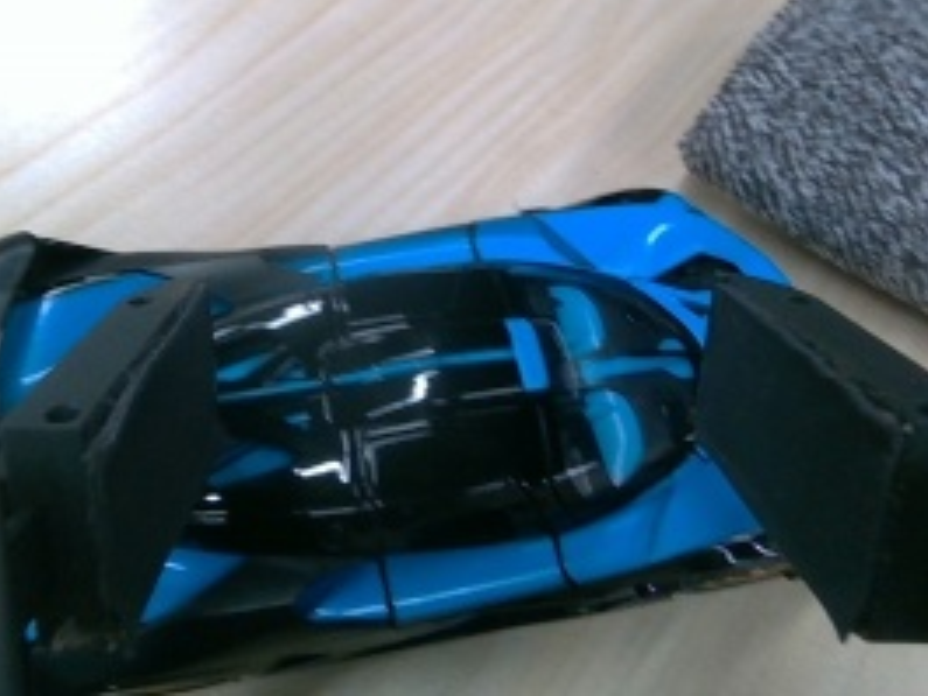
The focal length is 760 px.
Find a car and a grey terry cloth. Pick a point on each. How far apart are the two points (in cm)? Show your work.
Car: pixel (464, 484), depth ≈ 10.7 cm
Grey terry cloth: pixel (877, 131), depth ≈ 14.8 cm
Offset in the image plane ≈ 10.3 cm
Depth offset = 14.8 − 10.7 = 4.1 cm
Distance = √(offset in the image plane² + depth offset²) = √(10.3² + 4.1²) = 11.1 cm
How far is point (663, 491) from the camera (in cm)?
11.3
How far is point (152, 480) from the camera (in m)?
0.076
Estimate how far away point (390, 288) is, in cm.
12.0
